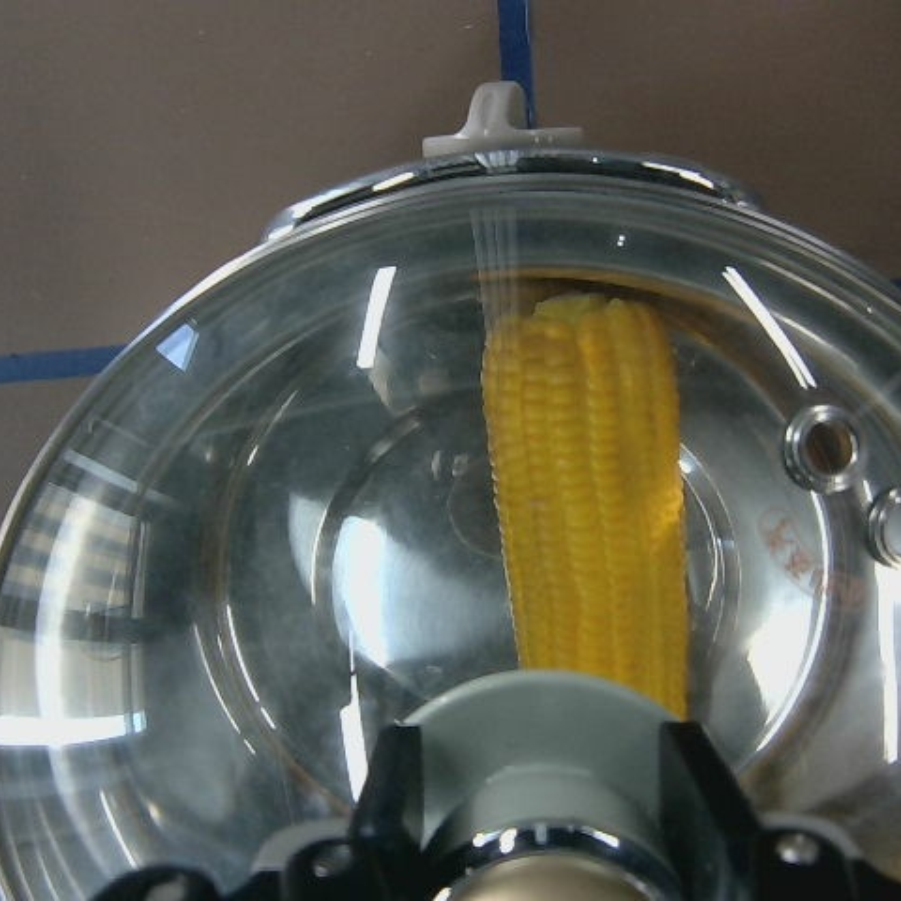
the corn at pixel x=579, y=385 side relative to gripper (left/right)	Right
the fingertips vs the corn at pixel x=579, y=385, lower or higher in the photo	Lower
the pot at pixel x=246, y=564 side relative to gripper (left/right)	Left
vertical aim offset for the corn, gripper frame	Up: 2.7 in
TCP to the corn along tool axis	2.2 in
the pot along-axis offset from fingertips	4.1 in
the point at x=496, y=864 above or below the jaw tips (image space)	Below
